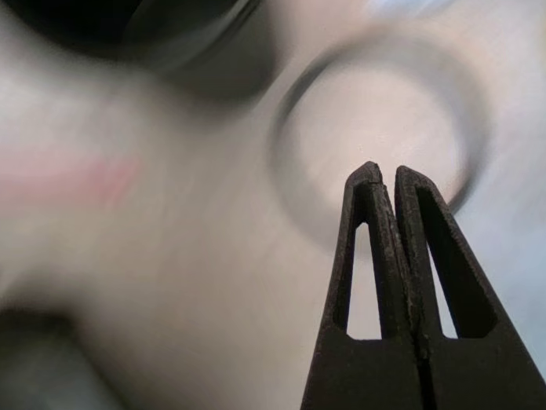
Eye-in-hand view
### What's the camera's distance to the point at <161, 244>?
approximately 25.8 inches

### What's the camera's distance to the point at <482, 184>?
approximately 23.5 inches

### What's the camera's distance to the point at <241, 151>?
approximately 25.6 inches

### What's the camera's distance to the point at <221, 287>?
approximately 25.3 inches

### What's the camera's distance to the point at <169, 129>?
approximately 26.0 inches

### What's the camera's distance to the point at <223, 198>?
approximately 25.5 inches

